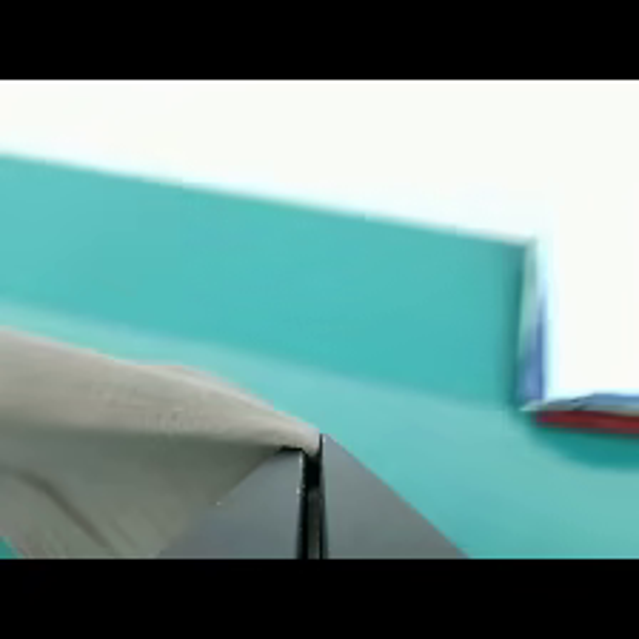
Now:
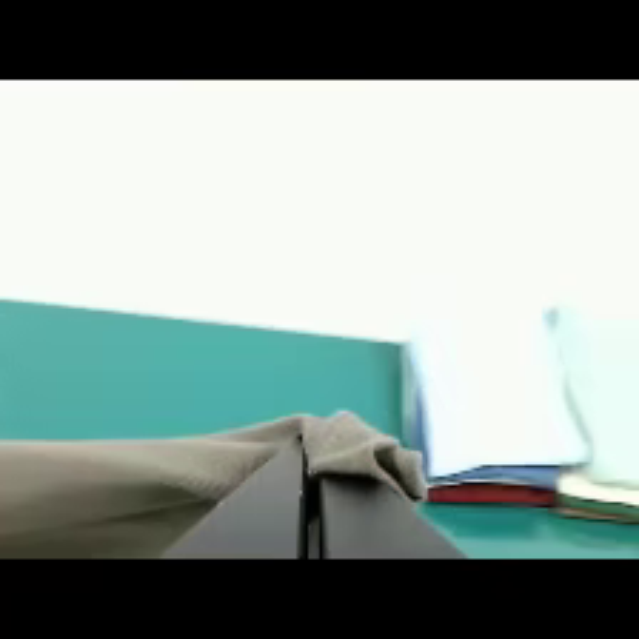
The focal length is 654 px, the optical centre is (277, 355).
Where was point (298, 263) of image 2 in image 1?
[416, 145]
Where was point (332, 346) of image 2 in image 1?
[446, 243]
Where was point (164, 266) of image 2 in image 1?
[267, 142]
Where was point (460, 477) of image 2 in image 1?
[578, 402]
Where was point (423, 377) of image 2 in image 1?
[548, 286]
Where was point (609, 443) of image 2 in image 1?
out of view
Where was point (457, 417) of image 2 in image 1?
[584, 335]
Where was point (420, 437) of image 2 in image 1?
[539, 353]
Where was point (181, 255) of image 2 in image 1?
[286, 130]
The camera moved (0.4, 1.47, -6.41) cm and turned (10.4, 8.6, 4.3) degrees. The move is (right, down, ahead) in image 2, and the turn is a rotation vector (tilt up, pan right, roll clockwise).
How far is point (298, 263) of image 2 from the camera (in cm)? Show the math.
In image 1: (416, 145)
Lens distortion: small
Corrected for the turn = (416, 145) rotated by (-10.4, -8.6, -4.3) degrees = (301, 267)
Parallax in y = 267 - 263 = 4 px, too small to triangulate
Depth by eye: about 108.8 cm
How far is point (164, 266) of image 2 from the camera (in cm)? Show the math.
In image 1: (267, 142)
Lens distortion: small
Corrected for the turn = (267, 142) rotated by (-10.4, -8.6, -4.3) degrees = (159, 270)
Parallax in x = 159 - 164 = -5 px, too small to triangulate
Depth by eye: about 101.6 cm
